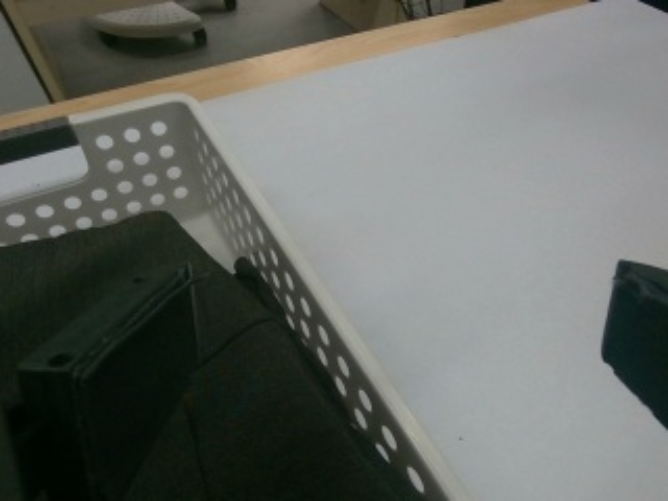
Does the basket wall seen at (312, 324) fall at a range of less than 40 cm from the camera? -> Yes
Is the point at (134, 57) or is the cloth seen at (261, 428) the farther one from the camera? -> The point at (134, 57)
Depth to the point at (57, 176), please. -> Roughly 34.7 cm
